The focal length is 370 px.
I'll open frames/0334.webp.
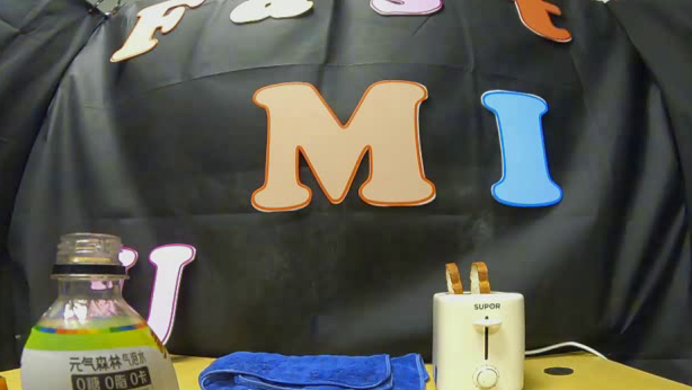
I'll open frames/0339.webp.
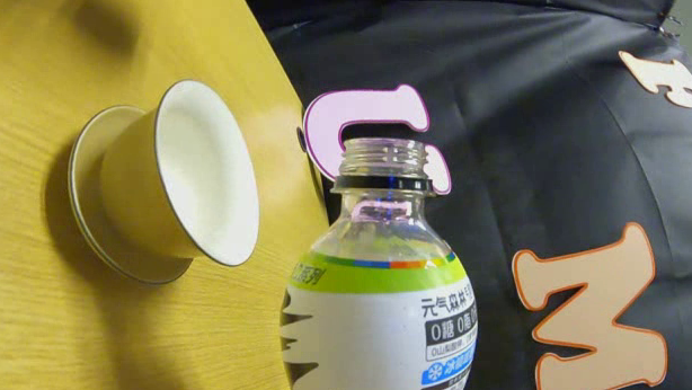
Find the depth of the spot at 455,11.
64.8 centimeters
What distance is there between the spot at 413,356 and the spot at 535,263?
61.7 centimeters
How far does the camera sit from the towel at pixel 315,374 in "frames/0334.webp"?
47.1 centimeters
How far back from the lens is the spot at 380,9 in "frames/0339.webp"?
66.7 centimeters
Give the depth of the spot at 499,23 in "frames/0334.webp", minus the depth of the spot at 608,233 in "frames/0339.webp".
20.9 centimeters
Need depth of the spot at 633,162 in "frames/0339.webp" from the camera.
59.6 centimeters
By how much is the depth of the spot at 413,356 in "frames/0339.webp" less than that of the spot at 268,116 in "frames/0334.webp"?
70.1 centimeters
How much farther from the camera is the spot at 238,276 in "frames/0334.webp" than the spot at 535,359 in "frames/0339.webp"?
16.5 centimeters
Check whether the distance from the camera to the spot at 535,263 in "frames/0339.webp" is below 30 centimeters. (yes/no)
no
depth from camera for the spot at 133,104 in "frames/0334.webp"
82.0 centimeters
